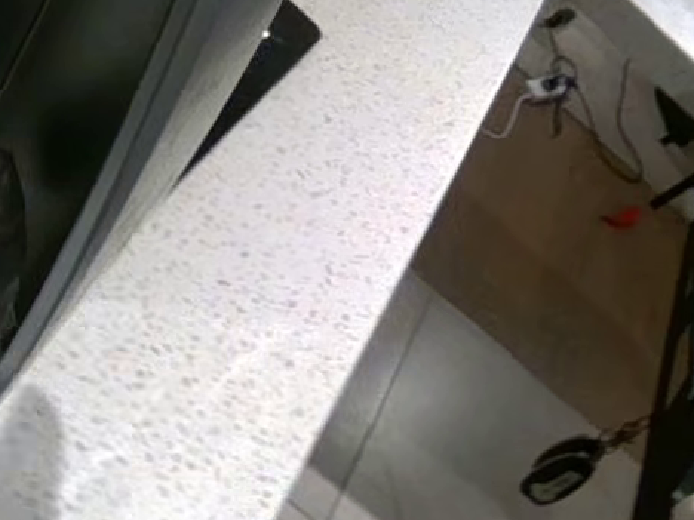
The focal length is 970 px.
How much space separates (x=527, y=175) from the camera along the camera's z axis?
2.122 m

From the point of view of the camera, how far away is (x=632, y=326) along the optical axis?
2076mm

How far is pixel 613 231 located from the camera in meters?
2.238

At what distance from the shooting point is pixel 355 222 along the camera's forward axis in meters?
0.427

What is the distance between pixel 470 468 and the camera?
5.122 feet

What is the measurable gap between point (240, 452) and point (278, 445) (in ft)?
0.054

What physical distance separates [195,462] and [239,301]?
0.233 ft

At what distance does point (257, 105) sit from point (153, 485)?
0.642 feet

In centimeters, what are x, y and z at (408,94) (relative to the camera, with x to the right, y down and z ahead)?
(3.3, -9.0, 52.0)

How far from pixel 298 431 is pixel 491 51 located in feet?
1.108

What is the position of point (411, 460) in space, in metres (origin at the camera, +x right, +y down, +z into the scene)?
(0.098, 0.309, 1.491)

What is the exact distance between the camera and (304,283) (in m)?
0.388

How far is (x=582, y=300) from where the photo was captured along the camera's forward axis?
2017mm

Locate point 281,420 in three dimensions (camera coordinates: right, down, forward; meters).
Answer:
(-0.024, 0.057, 0.343)

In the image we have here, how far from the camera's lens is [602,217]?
224.1 cm

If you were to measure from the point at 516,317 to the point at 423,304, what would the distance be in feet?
0.812

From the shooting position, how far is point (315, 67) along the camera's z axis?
481 millimetres

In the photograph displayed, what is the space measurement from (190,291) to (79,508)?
0.310 ft
